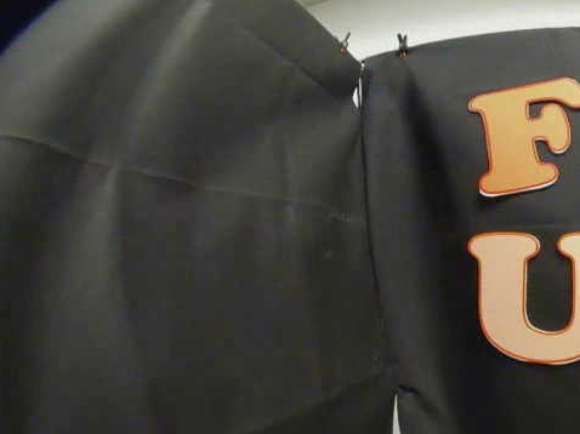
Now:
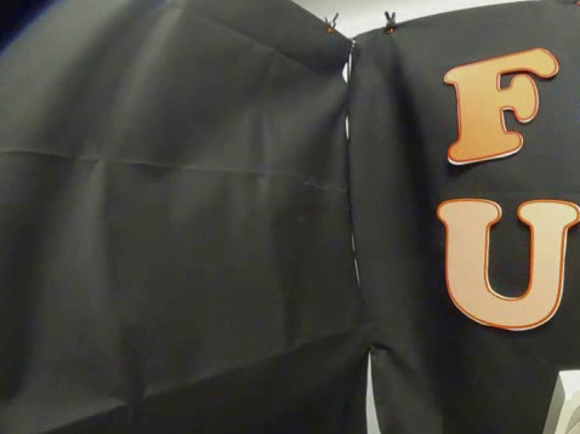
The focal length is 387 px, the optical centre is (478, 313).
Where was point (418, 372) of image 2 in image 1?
[448, 412]
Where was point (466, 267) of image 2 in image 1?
[502, 302]
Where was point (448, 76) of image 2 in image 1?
[473, 104]
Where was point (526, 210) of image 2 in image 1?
[566, 242]
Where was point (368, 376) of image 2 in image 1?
[394, 420]
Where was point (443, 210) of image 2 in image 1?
[475, 244]
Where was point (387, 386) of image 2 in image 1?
[416, 429]
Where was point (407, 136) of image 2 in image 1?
[427, 167]
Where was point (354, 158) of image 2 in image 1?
[372, 189]
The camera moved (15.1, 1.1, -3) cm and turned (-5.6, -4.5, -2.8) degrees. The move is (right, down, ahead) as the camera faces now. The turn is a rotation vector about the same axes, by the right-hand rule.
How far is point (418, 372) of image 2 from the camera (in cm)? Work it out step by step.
Match in image 1: (448, 412)
Lens distortion: too large to triangulate
Depth ≈ 102.2 cm
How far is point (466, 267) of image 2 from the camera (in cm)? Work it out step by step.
Match in image 1: (502, 302)
Lens distortion: too large to triangulate
Depth ≈ 88.0 cm
